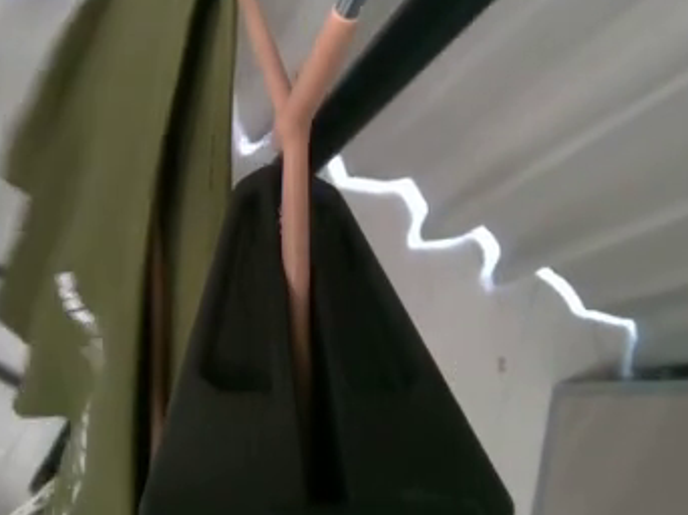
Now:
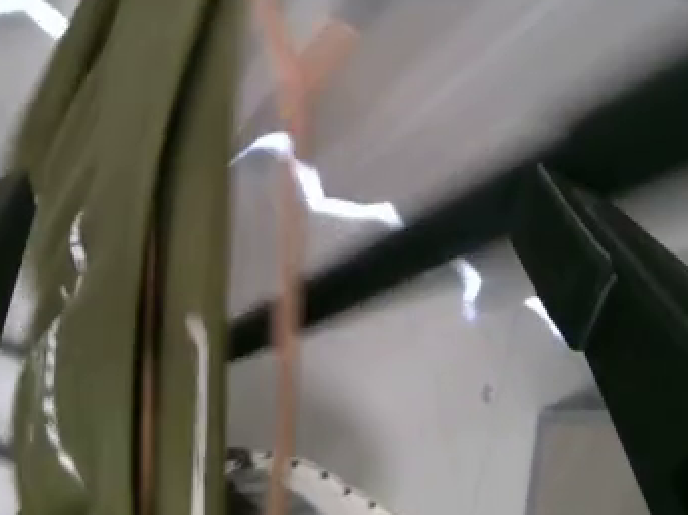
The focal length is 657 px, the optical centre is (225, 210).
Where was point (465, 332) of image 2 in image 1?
[484, 303]
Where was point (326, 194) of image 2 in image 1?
[350, 173]
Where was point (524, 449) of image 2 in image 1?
[537, 420]
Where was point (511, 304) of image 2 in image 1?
[529, 274]
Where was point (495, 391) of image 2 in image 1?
[510, 363]
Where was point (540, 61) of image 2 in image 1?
[555, 29]
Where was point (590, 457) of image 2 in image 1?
[601, 427]
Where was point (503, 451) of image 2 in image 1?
[517, 421]
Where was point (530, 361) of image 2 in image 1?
[545, 336]
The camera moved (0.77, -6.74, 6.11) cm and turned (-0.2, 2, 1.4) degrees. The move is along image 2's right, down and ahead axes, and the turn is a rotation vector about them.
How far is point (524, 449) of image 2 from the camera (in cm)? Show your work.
Match in image 1: (537, 420)
Lens distortion: small
Without the rotation = (537, 420) rotated by (0.2, -2, -1.4) degrees = (514, 407)
Shift in y = 407 - 449 = -42 px
Pixels from centre = 407 - 210 = 197 px
Depth = (focal length * move down - pixels from centre * move ahead) / shift = (657 * (-6.74) - 197 * 6.11) / (-42) = (-4428.18 - 1203.67) / (-42) = -5631.85 / (-42) = 134.1 cm
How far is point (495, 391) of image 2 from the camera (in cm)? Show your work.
Match in image 1: (510, 363)
Lens distortion: small
Without the rotation = (510, 363) rotated by (0.2, -2, -1.4) degrees = (486, 352)
Shift in y = 352 - 391 = -39 px
Pixels from centre = 352 - 210 = 142 px
Depth = (focal length * move down - pixels from centre * move ahead) / shift = (657 * (-6.74) - 142 * 6.11) / (-39) = (-4428.18 - 867.62) / (-39) = -5295.8 / (-39) = 135.8 cm
